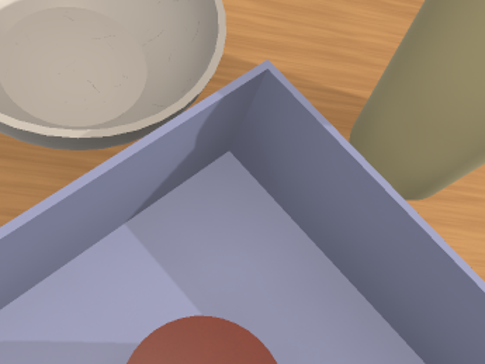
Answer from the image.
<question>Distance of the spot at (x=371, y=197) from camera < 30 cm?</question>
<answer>yes</answer>
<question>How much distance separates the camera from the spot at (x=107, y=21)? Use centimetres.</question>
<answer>26.0 cm</answer>
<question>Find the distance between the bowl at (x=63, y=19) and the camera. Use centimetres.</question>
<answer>25.5 cm</answer>
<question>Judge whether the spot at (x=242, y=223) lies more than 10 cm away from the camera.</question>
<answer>yes</answer>
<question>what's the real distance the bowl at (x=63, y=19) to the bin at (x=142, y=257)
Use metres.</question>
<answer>0.112 m</answer>
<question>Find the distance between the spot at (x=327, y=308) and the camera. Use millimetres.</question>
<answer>226 mm</answer>
